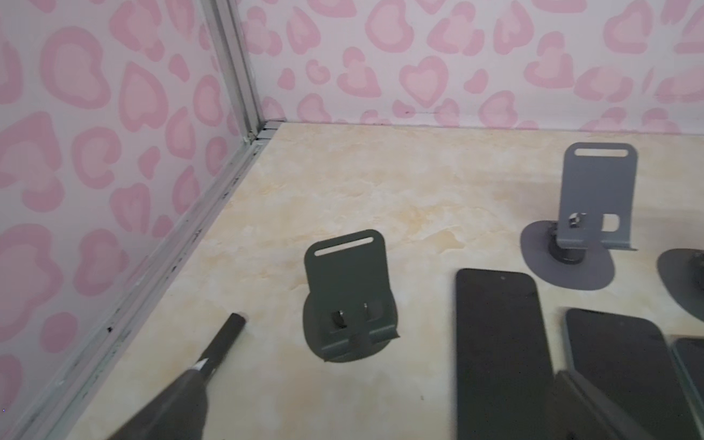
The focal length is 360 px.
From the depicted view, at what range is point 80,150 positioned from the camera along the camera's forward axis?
1.214 feet

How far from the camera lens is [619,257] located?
1.090 ft

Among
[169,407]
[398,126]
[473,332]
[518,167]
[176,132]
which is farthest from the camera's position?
[398,126]

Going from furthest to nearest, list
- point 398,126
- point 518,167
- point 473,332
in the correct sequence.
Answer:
point 398,126 → point 518,167 → point 473,332

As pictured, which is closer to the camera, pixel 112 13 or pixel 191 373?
pixel 191 373

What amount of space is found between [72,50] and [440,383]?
0.43 metres

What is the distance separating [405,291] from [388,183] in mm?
154

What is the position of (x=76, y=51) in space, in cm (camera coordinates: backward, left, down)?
(-35.2, 26.2, -15.2)

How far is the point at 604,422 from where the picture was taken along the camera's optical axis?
0.244ft

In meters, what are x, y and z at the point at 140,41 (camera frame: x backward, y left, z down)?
(-0.417, 0.242, -0.194)

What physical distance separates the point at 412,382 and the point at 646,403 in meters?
0.16

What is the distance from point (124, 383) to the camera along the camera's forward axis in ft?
1.01

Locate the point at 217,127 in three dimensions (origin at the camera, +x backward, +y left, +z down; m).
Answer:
(-0.567, 0.206, -0.137)

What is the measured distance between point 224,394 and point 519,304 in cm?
24.3

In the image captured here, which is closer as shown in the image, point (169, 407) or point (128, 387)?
point (169, 407)

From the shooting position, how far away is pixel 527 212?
38.7cm

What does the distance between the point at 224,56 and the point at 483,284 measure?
47.5 centimetres

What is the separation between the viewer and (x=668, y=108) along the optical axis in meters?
0.47

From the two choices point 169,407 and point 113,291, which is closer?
point 169,407

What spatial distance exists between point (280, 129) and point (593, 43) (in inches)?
18.16

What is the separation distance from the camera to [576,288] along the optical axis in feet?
1.04

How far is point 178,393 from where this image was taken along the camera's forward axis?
0.293 feet

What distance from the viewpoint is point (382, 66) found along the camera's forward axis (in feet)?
1.73
